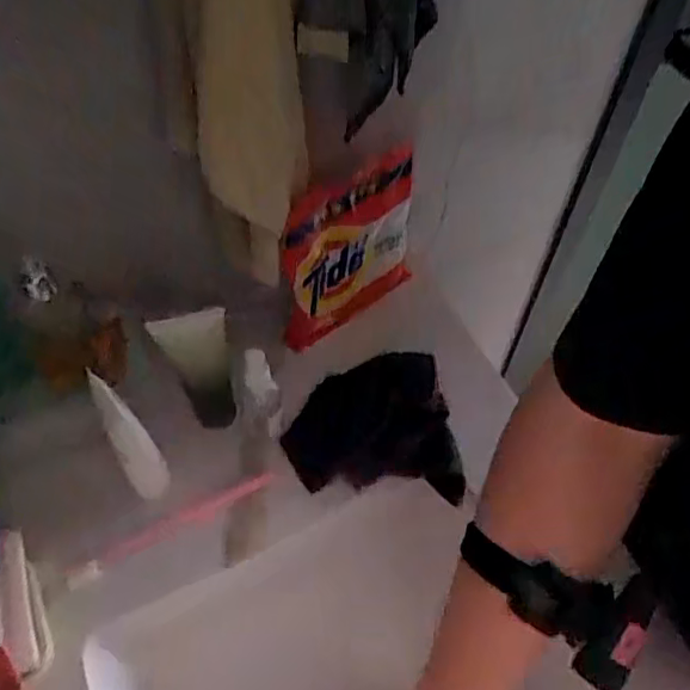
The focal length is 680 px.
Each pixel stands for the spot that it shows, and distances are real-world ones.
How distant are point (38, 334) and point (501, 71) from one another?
1.663ft

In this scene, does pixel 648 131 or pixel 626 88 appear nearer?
pixel 626 88

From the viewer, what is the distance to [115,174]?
2.196 ft

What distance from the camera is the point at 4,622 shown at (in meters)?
0.508

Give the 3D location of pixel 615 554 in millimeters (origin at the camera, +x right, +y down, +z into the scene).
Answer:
(166, 129, 419)

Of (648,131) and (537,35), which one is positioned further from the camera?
(648,131)

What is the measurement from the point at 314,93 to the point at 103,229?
1.043ft

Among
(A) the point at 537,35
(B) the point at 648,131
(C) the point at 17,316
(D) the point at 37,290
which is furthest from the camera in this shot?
(B) the point at 648,131

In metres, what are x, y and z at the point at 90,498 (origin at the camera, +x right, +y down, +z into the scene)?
(-0.235, 0.141, 0.628)

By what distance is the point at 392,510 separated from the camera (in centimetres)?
61.0

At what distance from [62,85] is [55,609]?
1.449 ft

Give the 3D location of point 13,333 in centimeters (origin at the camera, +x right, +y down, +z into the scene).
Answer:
(-26.7, -0.9, 54.8)

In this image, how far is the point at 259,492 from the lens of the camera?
612 millimetres

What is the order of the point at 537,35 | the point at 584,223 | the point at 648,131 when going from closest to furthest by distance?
the point at 537,35
the point at 648,131
the point at 584,223

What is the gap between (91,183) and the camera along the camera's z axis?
69.2 cm

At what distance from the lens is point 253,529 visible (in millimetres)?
600

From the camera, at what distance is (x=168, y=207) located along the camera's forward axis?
690 millimetres

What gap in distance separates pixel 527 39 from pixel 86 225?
0.501 m

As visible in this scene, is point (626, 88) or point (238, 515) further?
point (626, 88)

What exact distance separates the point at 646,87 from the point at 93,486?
72.3 centimetres

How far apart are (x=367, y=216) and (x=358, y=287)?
71mm

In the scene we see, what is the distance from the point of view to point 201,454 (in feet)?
2.158

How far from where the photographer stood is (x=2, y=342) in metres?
0.548
